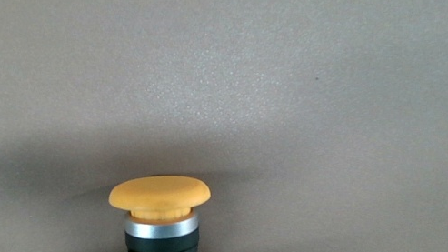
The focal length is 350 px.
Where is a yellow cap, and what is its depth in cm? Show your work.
Pixel: (160, 196)
Opposite edges: (109, 198), (208, 198)
Size in pixels = 208 - 109 = 99 px
Physical size ~ 4.0 cm
Depth = focal length * physical size / size in pixels = 350 * 4.0 / 99 = 14.1 cm
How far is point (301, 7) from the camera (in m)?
0.153
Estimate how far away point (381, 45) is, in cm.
15.7
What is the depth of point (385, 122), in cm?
16.2
